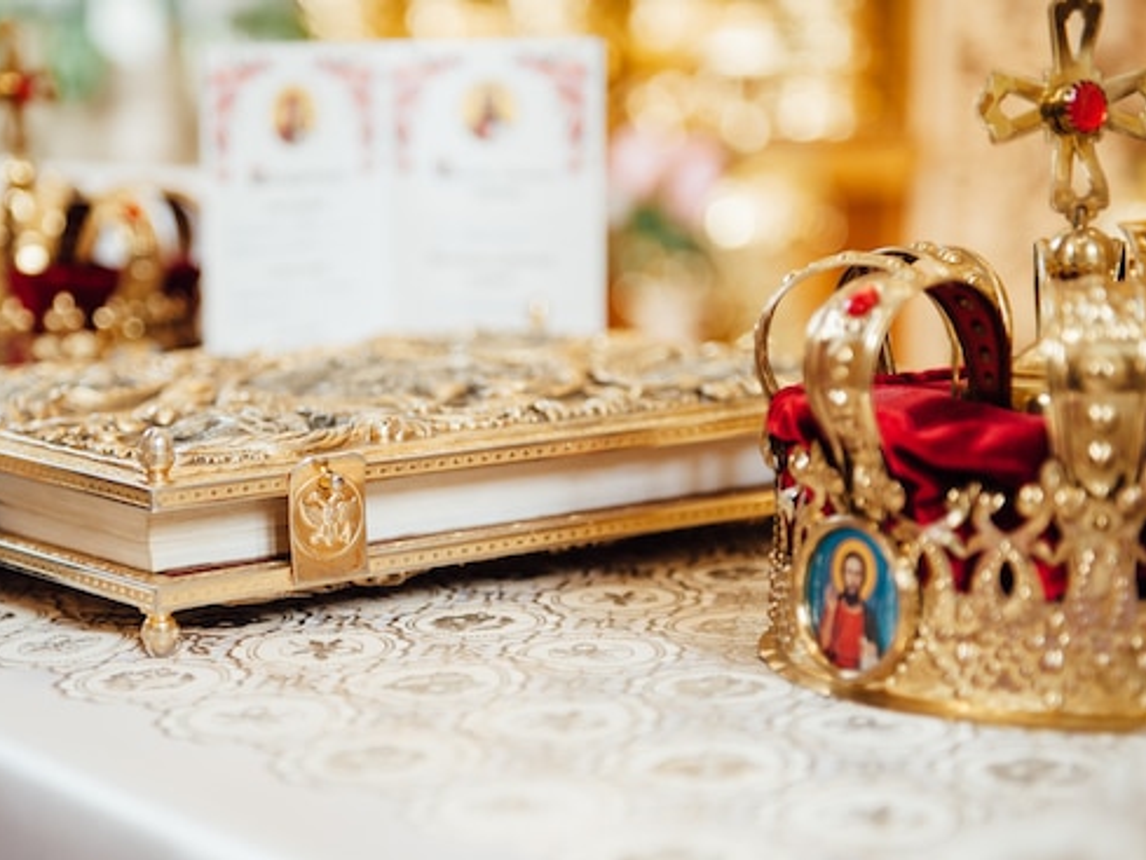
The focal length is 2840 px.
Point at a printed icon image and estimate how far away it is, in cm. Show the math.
Location: (851, 598)
Edges: (842, 526), (858, 671)
Apparent size = √((858 − 842)² + (671 − 526)²) = 146 px
True size ≈ 5.2 cm
Distance = focal length × true size / apparent size = 2840 × 5.2 / 146 = 101.2 cm
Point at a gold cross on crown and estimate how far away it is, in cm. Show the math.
Location: (10, 87)
Edges: (1, 22), (22, 155)
Apparent size = √((22 − 1)² + (155 − 22)²) = 135 px
True size ≈ 7.5 cm
Distance = focal length × true size / apparent size = 2840 × 7.5 / 135 = 157.8 cm
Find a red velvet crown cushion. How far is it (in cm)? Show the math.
Location: (931, 439)
Edges: (769, 411), (1046, 455)
Apparent size = √((1046 − 769)² + (455 − 411)²) = 280 px
True size ≈ 9.8 cm
Distance = focal length × true size / apparent size = 2840 × 9.8 / 280 = 99.4 cm
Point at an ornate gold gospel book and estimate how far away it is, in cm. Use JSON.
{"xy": [310, 460], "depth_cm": 109.1}
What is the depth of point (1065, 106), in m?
1.02
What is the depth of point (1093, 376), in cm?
95.4
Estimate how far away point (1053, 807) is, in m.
0.93
